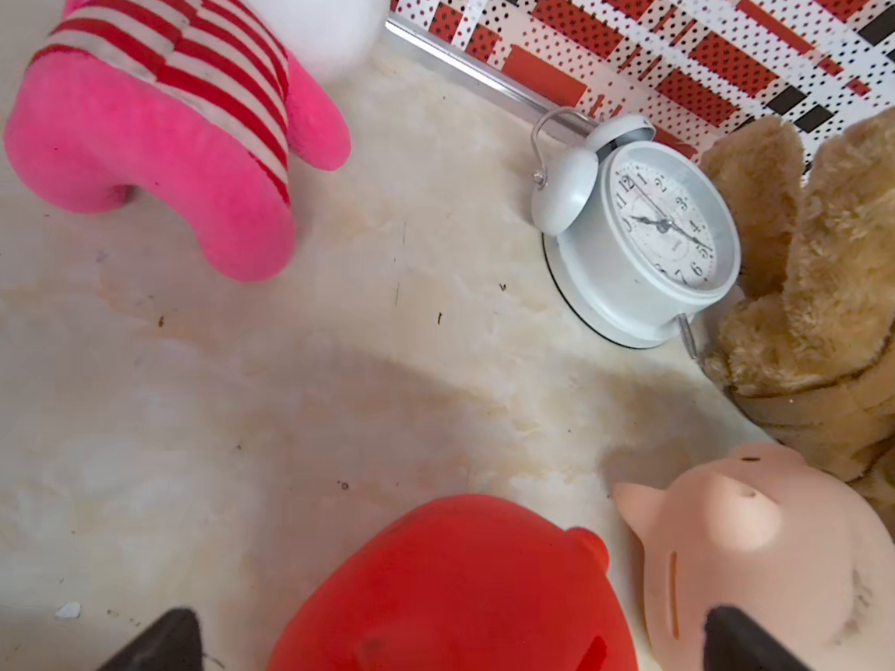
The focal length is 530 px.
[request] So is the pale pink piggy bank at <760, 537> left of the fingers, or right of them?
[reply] right
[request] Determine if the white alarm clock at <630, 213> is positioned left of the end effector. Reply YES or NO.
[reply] NO
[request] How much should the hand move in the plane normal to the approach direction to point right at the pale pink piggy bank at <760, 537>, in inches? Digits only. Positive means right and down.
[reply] [4.9, 2.8]
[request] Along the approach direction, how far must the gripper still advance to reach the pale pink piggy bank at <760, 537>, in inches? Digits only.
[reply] 3.5
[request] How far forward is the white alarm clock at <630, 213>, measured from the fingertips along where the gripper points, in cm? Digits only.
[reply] 24.4
